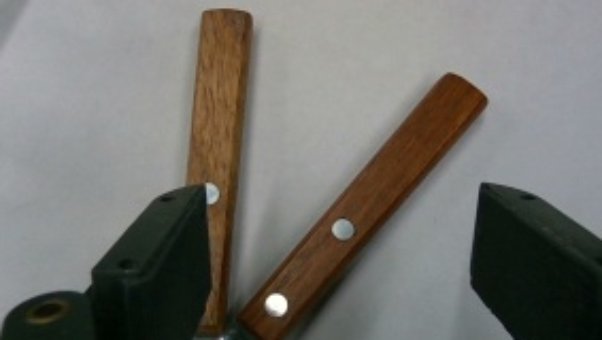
**Question:** Tell me how far into the scene the surface at 413,113 sits, measured from the camera. Use m. Round it. Digits only.
**Answer:** 0.14

**Question:** The surface at 330,251 or the surface at 73,111: which one is farther away from the camera?
**Answer:** surface at 73,111

**Question:** Depth estimate for the surface at 249,60, please. Use m. Round it. Digits only.
**Answer:** 0.15

**Question:** Of the surface at 164,262 and the surface at 417,298, which is a longer way from the camera?
**Answer:** surface at 417,298

**Question:** Does the surface at 92,143 lie beyond 0.087m of the camera? Return a boolean.
**Answer:** True

**Question:** what's the real distance the surface at 73,111 to the surface at 413,113
Use m. Round it. Digits only.
**Answer:** 0.11

**Question:** If you stretched a string from the surface at 417,298 straight to the surface at 164,262, how long would it be? Use m. Round it. Digits only.
**Answer:** 0.08

**Question:** In the actual world, the surface at 330,251 is how far from the surface at 249,60? Use m. Round it. Digits only.
**Answer:** 0.07

